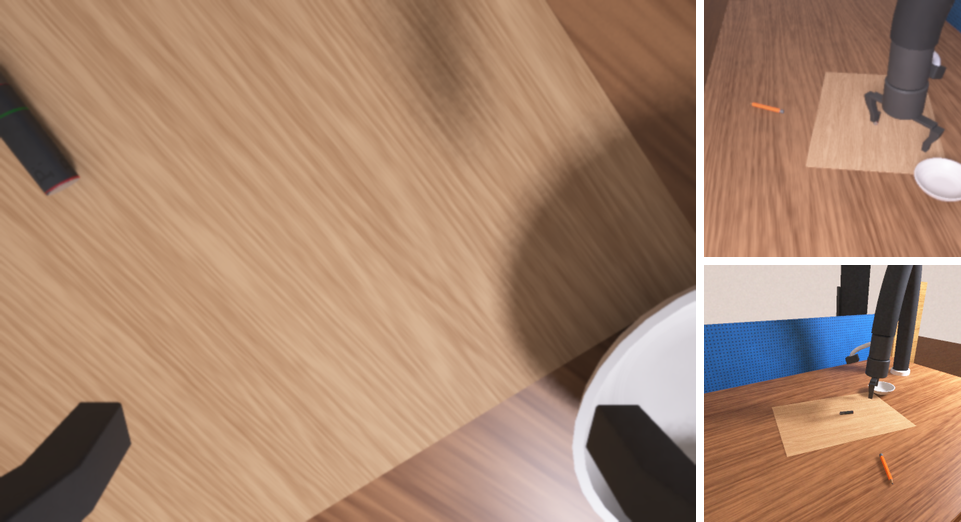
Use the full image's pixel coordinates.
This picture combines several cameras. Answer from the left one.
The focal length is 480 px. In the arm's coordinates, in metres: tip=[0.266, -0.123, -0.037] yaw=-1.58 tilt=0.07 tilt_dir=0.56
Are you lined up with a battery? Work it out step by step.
Battery: at (32, 143)
Going straight down, the gripper lands at: (362, 327)
Offset right in the picture ≈ -0.091 m
Offset up in the picture ≈ 0.060 m
Picture right, in the arm's axes = (cos(yaw), sin(yaw)) = (cos(-1.58), sin(-1.58)) = (-0.009, -1.000)
Picture up, in the arm's axes = (-sin(yaw), cos(yaw)) = (1.000, -0.009)
Move = offset right · picture right + offset up · picture up = -0.091 · (-0.009, -1.000) + 0.060 · (1.000, -0.009) = (0.061, 0.090) m
Goal = tip + move = (0.266, -0.123) + (0.061, 0.090) = (0.327, -0.033) m
Length of the move = √(0.061² + 0.090²) = 0.109 m
Lined up (within 0.02 m)? 0.109 ≥ 0.02, so no
